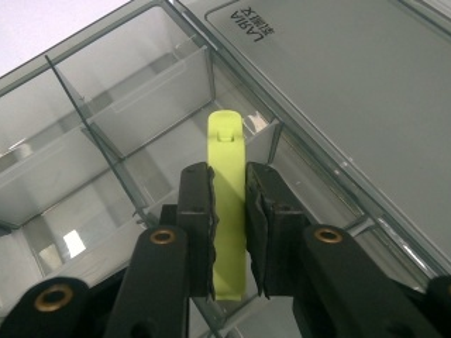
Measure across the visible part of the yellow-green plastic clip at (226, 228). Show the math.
Actual size: about 5.8 cm
Edges: (226, 110), (226, 300)
Size in pixels = 300 - 110 = 190 px
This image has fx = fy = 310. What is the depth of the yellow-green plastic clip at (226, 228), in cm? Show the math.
Distance = focal length * actual size / size in pixels = 310 * 5.8 / 190 = 9.5 cm
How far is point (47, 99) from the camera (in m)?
0.163
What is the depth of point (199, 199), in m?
0.079
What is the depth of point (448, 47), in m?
0.164
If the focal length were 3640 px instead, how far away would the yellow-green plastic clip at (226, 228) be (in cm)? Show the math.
Distance = focal length * actual size / size in pixels = 3640 * 5.8 / 190 = 111.1 cm
